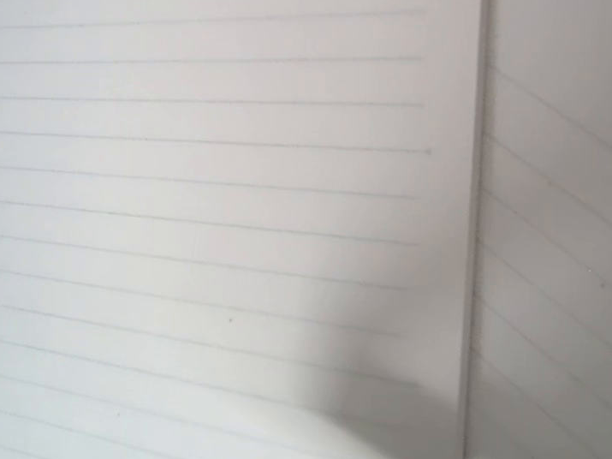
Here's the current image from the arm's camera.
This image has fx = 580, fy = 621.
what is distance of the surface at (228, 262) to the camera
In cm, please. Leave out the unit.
12.9
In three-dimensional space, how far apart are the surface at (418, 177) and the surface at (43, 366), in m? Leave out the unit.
0.106
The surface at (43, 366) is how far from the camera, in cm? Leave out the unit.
15.6
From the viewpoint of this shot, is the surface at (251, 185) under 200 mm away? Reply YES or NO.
YES
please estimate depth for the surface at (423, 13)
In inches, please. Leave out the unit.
4.2
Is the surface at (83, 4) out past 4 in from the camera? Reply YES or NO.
YES
